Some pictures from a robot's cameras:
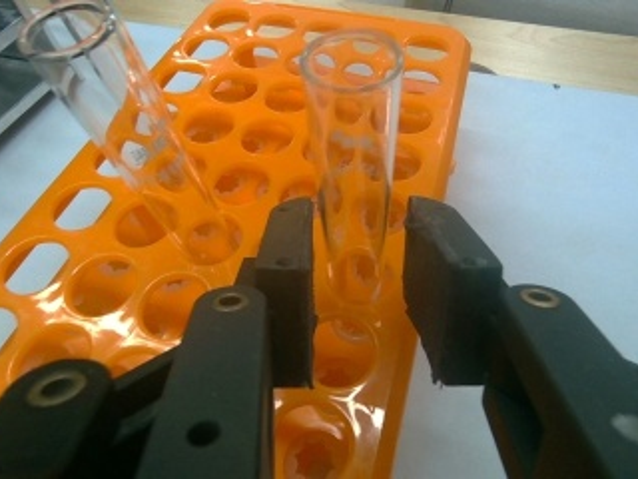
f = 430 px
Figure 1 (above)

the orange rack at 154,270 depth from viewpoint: 12.2 cm
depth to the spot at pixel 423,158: 14.1 cm
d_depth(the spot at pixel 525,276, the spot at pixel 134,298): 5.3 cm
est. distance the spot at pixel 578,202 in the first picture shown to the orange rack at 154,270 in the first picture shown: 17.9 cm
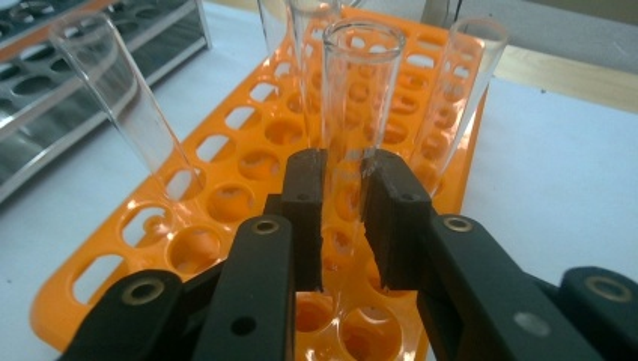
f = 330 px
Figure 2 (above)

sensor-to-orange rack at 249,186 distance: 13.4 cm
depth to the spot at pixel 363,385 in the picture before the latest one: 10.1 cm
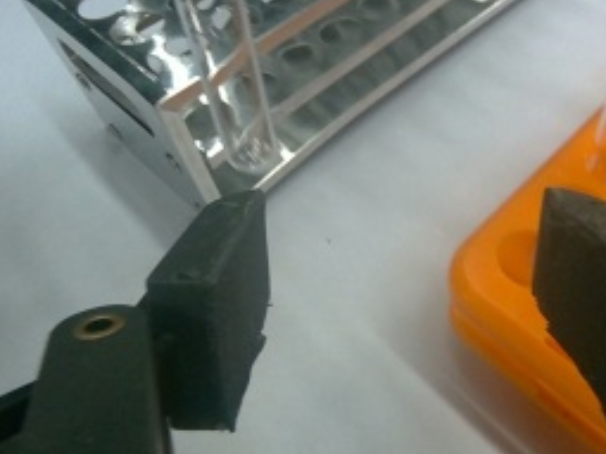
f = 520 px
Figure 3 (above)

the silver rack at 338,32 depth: 21.6 cm
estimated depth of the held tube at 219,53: 17.3 cm
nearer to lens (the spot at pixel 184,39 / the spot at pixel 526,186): the spot at pixel 526,186
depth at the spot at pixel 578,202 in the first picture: 19.1 cm
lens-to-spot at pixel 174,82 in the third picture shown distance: 16.7 cm
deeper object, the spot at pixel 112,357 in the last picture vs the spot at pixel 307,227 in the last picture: the spot at pixel 307,227 in the last picture
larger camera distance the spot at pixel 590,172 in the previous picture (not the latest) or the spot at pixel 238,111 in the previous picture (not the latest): the spot at pixel 590,172 in the previous picture (not the latest)
